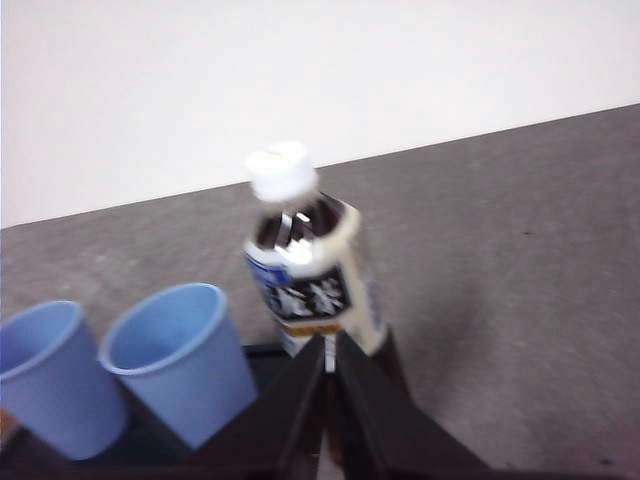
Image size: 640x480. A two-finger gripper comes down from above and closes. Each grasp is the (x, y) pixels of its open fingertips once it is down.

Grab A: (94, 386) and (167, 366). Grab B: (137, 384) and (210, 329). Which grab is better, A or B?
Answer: A

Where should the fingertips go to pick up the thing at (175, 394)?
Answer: [[135, 415], [247, 321]]

